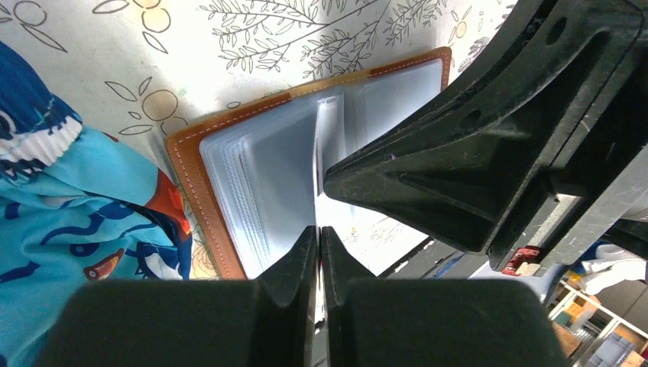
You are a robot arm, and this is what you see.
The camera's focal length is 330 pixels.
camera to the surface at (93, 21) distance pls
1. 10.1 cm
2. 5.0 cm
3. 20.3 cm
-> 1.
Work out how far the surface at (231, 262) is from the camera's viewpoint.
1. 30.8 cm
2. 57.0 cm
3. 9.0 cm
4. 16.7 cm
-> 4.
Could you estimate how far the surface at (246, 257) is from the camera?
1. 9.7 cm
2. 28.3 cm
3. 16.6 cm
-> 3.
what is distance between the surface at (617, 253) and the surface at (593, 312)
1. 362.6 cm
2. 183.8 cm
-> 1.
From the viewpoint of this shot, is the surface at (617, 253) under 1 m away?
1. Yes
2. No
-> 1.
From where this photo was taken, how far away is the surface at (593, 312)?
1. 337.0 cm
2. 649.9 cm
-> 1.
